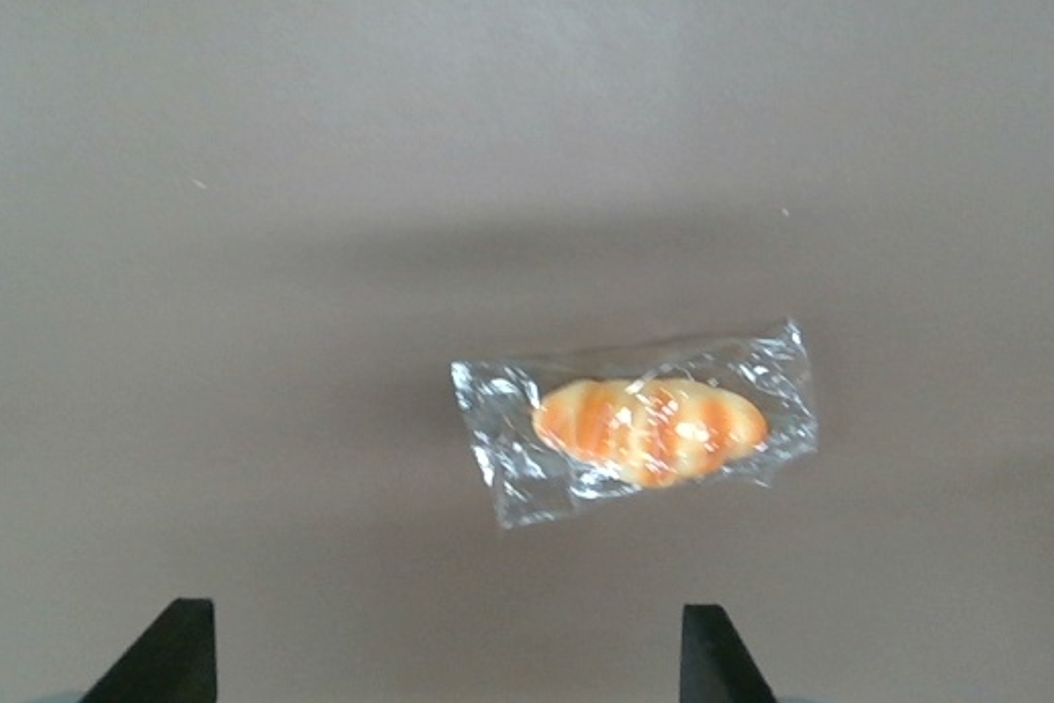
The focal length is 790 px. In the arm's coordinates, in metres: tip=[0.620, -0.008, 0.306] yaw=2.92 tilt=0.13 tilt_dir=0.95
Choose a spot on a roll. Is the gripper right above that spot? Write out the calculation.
Roll: at (642, 428)
Going straight down, the gripper lands at: (502, 263)
Gap right in the picture ~ 0.079 m
Gap up in the picture ~ -0.085 m
Picture right, in the arm's axes = (cos(yaw), sin(yaw)) = (cos(2.92), sin(2.92)) = (-0.976, 0.220)
Picture up, in the arm's axes = (-sin(yaw), cos(yaw)) = (-0.220, -0.976)
Move = gap right * picture right + gap up * picture up = 0.079 * (-0.976, 0.220) + (-0.085) * (-0.220, -0.976) = (-0.058, 0.100) m
Target = tip + move = (0.620, -0.008) + (-0.058, 0.100) = (0.562, 0.092) m
Length of the move = sqrt((-0.058)**2 + 0.100**2) = 0.116 m
Lined up (within 0.02 m)? 0.116 >= 0.02, so no
